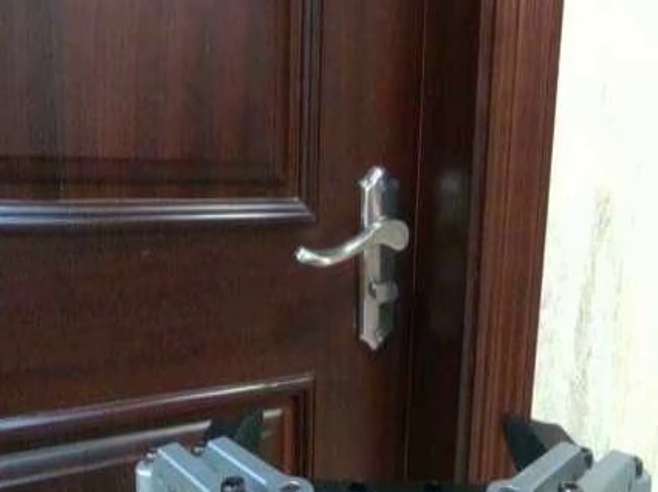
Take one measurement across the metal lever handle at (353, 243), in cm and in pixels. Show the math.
True size ≈ 12.0 cm
Edge pixels: (295, 256), (407, 231)
Size in the image = √((407 - 295)² + (256 - 231)²) = 115 px
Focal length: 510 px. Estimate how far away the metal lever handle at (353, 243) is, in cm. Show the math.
Depth = focal length × true size / size in the image = 510 × 12.0 / 115 = 53.2 cm
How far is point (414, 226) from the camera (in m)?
0.582
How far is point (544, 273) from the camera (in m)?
0.549
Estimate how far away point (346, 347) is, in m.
0.576
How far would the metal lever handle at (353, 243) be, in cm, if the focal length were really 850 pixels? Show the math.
Depth = focal length × true size / size in the image = 850 × 12.0 / 115 = 88.7 cm
